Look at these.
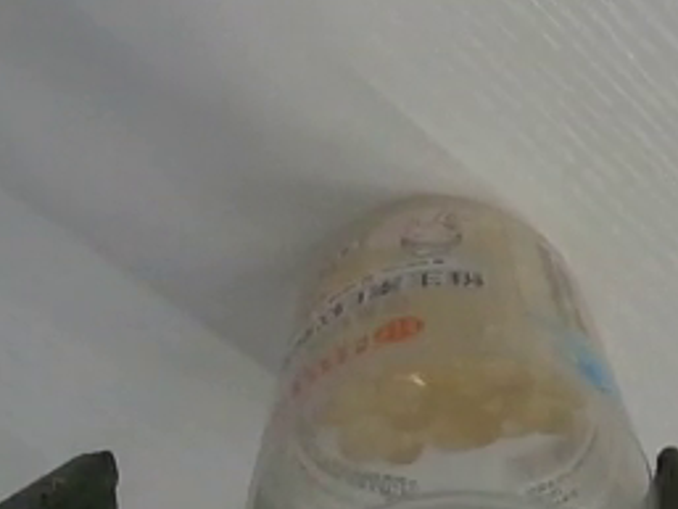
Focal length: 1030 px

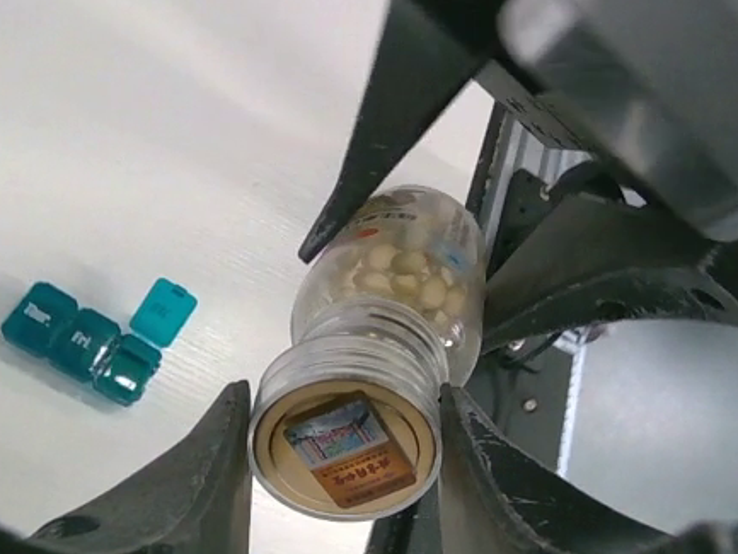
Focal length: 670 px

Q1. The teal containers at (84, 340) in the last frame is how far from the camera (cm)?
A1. 39 cm

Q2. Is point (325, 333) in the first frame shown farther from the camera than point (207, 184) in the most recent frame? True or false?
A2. false

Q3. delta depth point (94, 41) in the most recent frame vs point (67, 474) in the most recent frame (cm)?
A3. 12 cm

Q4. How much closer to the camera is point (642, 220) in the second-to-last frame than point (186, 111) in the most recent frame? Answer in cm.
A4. 34 cm

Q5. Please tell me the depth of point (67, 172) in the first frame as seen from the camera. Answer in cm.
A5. 17 cm

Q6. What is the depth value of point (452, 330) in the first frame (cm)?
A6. 12 cm

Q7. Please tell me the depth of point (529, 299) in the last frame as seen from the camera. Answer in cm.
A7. 18 cm

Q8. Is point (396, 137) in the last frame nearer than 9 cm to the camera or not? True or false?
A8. false

